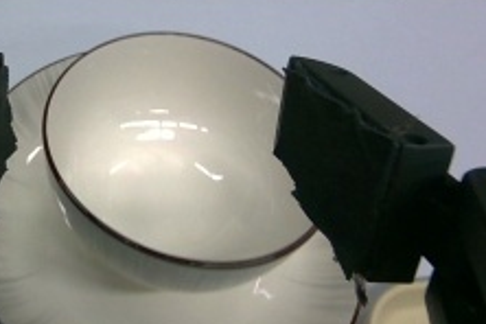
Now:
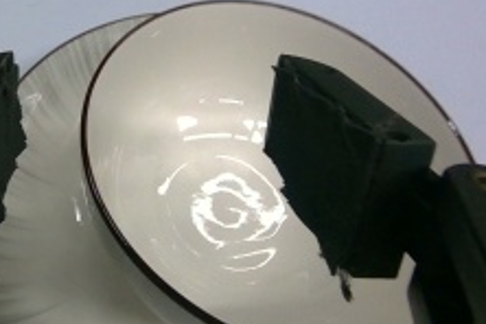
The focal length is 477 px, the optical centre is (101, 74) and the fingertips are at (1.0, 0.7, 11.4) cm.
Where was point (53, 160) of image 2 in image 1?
[20, 173]
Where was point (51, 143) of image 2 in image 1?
[23, 154]
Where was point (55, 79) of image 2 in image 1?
[26, 101]
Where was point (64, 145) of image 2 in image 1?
[30, 157]
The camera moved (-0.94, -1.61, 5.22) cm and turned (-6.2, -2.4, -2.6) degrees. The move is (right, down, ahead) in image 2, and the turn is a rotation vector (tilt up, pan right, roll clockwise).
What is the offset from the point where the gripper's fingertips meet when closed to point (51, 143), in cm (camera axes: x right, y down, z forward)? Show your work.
Match in image 1: (23, 154)
Lens distortion: small
Corrected for the turn = (23, 154) rotated by (6.2, 2.4, 2.6) degrees = (42, 98)
Disparity in y = 98 - 143 = -45 px
Pixels from centre = 98 - 74 = 24 px
Depth = (focal length * move down - pixels from centre * move ahead) / disparity = (477 * (-1.61) - 24 * 5.22) / (-45) = (-767.97 - 125.28) / (-45) = -893.25 / (-45) = 19.9 cm
Right of the camera = (x - centre x) * depth / focal length = (51 - 101) * 19.9 / 477 = -2.1 cm
Down from the camera = (y - centre y) * depth / focal length = (143 - 74) * 19.9 / 477 = 2.9 cm
From the fingertips = (right, down, depth) - fingertips = (-2.1, 2.9, 19.9) - (1.0, 0.7, 11.4) = (-3.1, 2.2, 8.5) cm
Between the fingers? no
